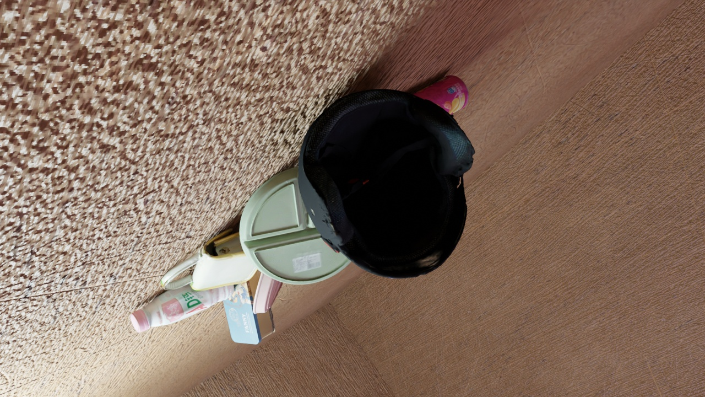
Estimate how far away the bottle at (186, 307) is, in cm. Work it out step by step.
Opposite edges: (133, 326), (232, 285)
Physical size ≈ 21.3 cm
Apparent size = √((232 - 133)² + (326 - 285)²) = 107 px
Focal length ≈ 510 px
Depth = focal length × physical size / apparent size = 510 × 21.3 / 107 = 101.5 cm
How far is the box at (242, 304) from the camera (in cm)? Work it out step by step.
Opposite edges: (238, 284), (257, 344)
Physical size ≈ 13.7 cm
Apparent size = √((257 - 238)² + (344 - 284)²) = 63 px
Depth = focal length × physical size / apparent size = 510 × 13.7 / 63 = 110.9 cm
